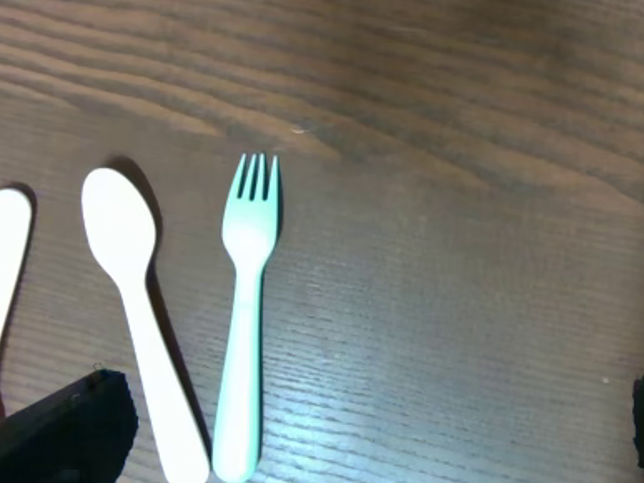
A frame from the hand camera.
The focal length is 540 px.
In a top-to-bottom list of what's in the photo, would the white spoon at (118, 220) be placed ahead of the white handle at (237, 425)?
yes
Which edge of the image, right or left, should be trimmed inward to remove the white spoon at (118, 220) while keeping the white handle at (237, 425)?
left
If a vertical line through the gripper splits the frame and I delete the piece lacking the white handle at (237, 425), is it the left or right piece that gets deleted?
right
Exchanging the white fork at (252, 209) with the white spoon at (118, 220), does the white spoon at (118, 220) travel toward the image's left or right side?
right
Seen from the wrist camera, should the robot steer its gripper left or right to retreat from the white fork at (252, 209)?
right
